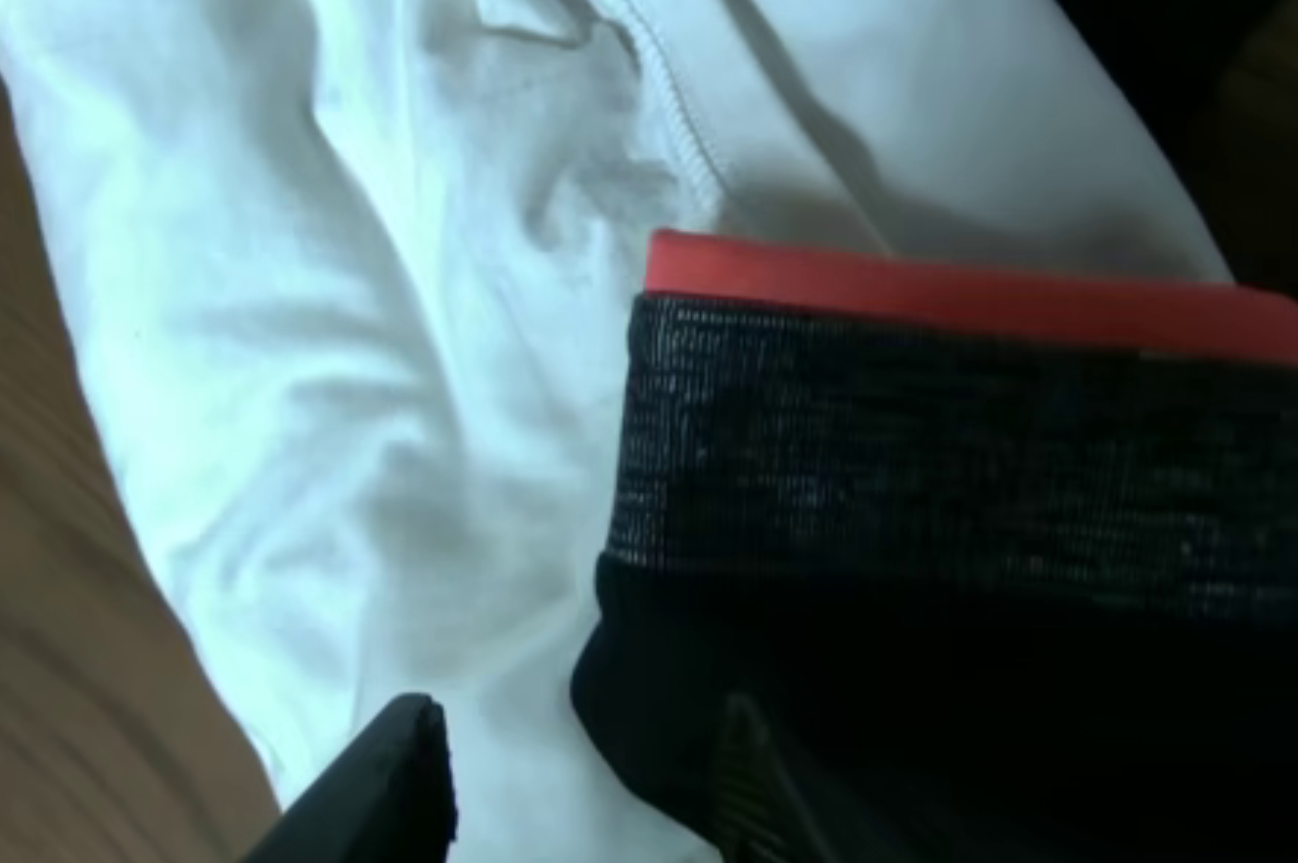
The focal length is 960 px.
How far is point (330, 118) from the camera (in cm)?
17.6
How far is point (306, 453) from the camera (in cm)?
17.9
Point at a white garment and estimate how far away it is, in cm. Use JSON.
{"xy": [383, 86], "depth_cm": 17.0}
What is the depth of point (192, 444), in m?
0.184
